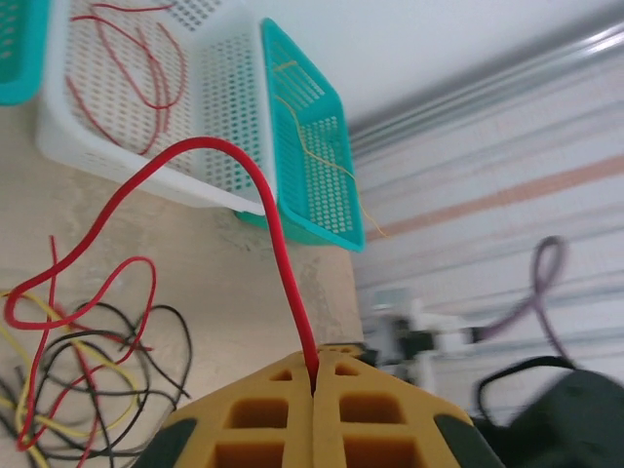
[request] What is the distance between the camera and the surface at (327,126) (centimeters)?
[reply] The camera is 78.2 centimeters from the surface at (327,126).
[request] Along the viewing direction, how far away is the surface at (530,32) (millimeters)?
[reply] It's about 788 millimeters away.
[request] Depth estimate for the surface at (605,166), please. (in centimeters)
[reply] 71.6 centimeters from the camera.
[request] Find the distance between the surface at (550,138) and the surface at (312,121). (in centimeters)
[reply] My estimate is 49.2 centimeters.
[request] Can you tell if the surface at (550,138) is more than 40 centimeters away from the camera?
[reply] Yes.
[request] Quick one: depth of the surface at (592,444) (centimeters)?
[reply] 17.7 centimeters from the camera.
